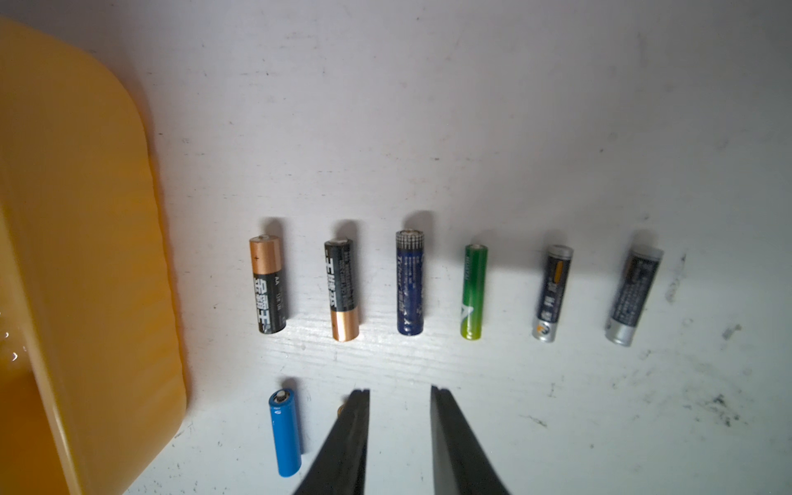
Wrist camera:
the black-and-gold battery at pixel column 265, row 244 fingertip range (millimeters): 92
gripper advance to level with the slim multi-coloured battery at pixel column 644, row 256 (millimeters): 39
the slim multi-coloured battery at pixel column 644, row 256 left or right of hand: right
camera range to the blue battery at pixel column 408, row 238 (millimeters): 124
shift to point the gripper at the blue battery at pixel column 408, row 238 (millimeters): right by 5, then up by 35
